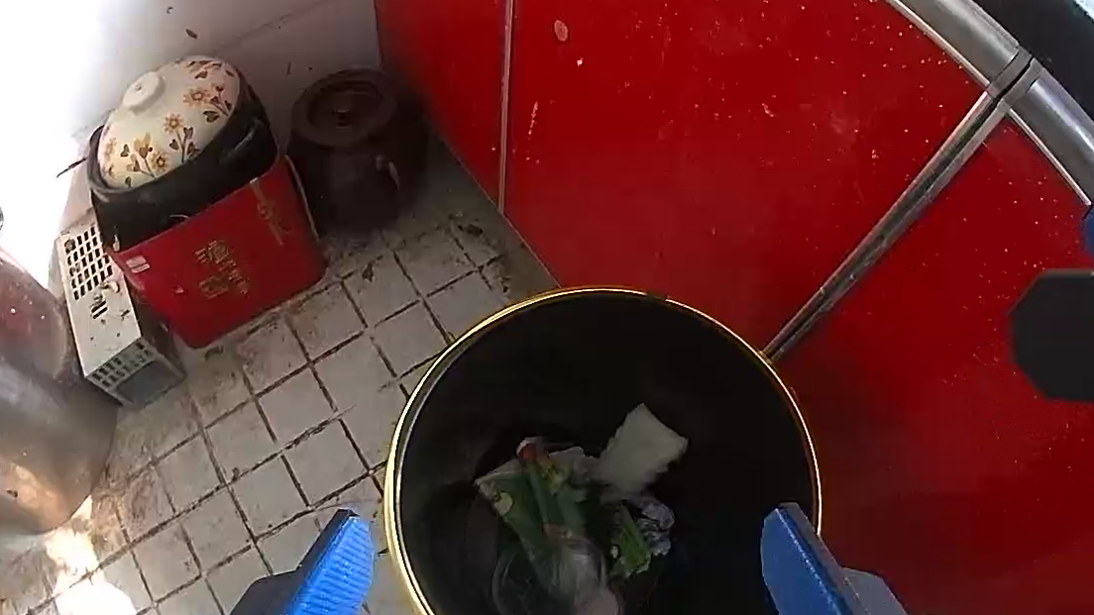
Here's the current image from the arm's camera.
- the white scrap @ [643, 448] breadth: 4.9 cm
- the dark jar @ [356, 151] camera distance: 78.6 cm
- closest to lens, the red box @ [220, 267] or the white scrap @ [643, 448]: the white scrap
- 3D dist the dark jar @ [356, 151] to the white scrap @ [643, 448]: 59.4 cm
